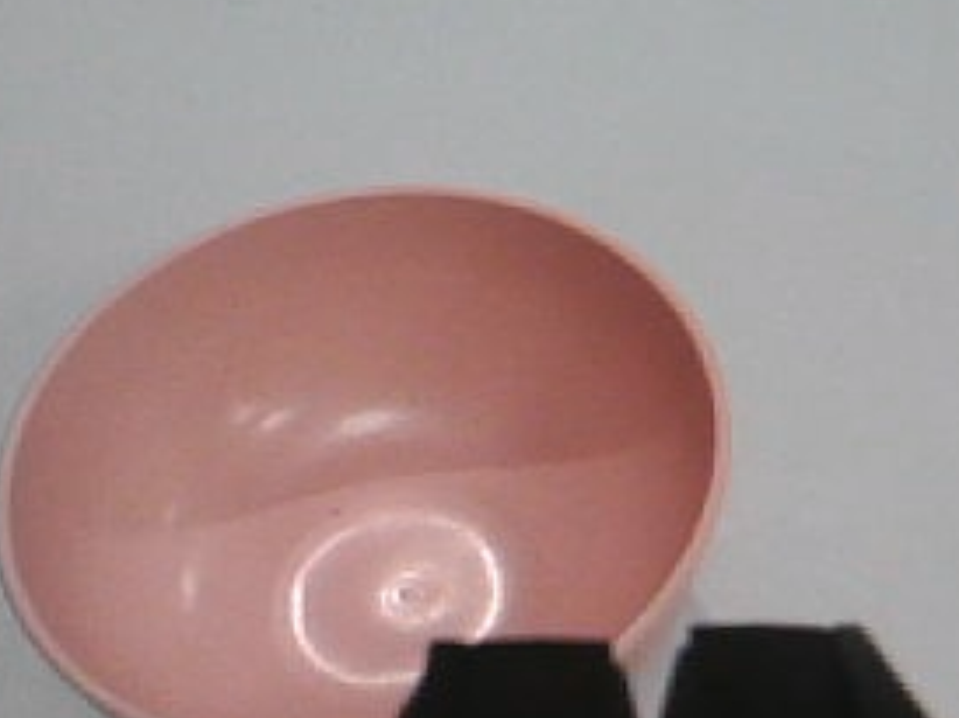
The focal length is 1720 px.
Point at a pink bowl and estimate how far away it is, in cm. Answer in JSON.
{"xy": [376, 425], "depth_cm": 37.3}
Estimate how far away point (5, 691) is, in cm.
35.4
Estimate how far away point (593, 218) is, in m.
0.445
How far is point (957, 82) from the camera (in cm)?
47.7
